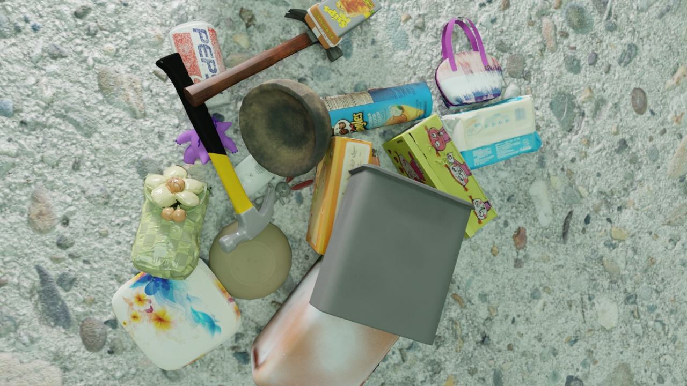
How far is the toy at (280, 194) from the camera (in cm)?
90.0
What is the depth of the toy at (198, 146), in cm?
85.0
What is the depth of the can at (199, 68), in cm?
82.9
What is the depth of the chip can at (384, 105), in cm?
90.1
